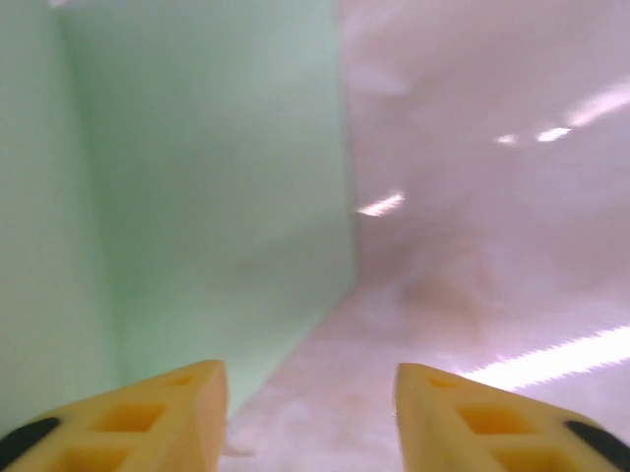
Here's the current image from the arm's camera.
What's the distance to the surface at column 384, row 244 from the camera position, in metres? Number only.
0.113

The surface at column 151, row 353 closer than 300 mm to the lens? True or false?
True

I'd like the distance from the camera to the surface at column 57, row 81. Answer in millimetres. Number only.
126

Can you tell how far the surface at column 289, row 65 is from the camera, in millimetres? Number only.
109

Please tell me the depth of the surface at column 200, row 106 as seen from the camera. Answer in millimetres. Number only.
120

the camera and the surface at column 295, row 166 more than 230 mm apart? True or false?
False

